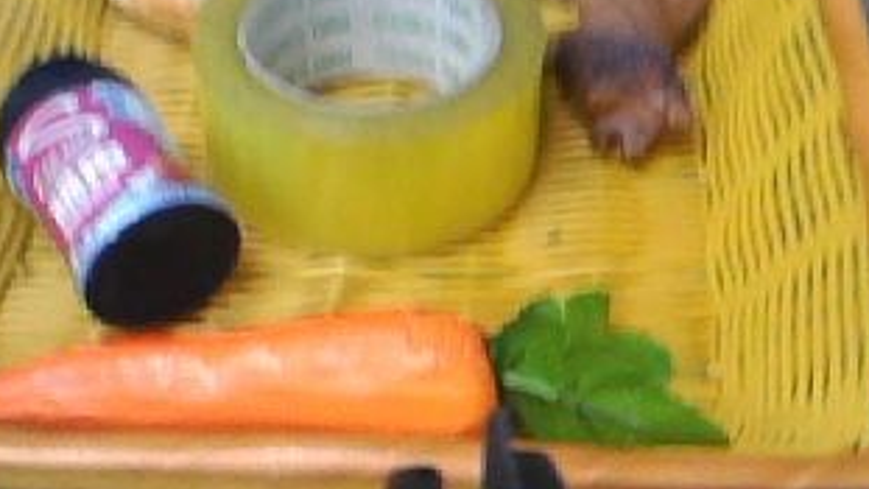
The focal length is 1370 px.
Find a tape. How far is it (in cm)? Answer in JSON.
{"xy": [311, 43], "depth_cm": 46.7}
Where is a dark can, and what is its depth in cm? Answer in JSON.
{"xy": [88, 155], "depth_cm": 38.7}
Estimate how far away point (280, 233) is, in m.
0.421
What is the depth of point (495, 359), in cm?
35.7
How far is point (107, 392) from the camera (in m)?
0.351
